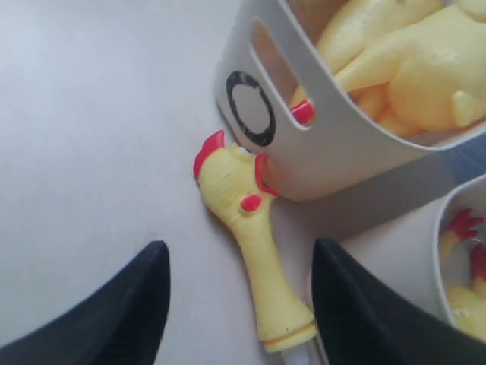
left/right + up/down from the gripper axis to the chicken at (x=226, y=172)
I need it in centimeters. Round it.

left: 1, down: 3

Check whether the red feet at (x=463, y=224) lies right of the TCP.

Yes

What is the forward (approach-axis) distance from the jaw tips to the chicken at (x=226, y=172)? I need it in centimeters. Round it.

15

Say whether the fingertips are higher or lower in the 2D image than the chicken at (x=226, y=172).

Lower

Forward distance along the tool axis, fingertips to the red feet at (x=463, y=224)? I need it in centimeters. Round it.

22

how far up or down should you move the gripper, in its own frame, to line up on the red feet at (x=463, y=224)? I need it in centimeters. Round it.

down: 11

